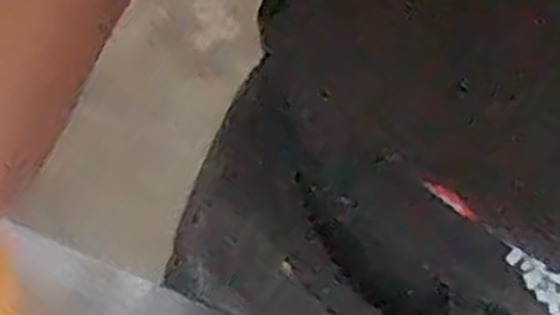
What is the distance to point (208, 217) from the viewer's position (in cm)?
63.0

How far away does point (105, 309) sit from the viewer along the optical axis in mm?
736

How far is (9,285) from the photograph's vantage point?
2.272ft

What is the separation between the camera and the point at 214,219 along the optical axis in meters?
0.62
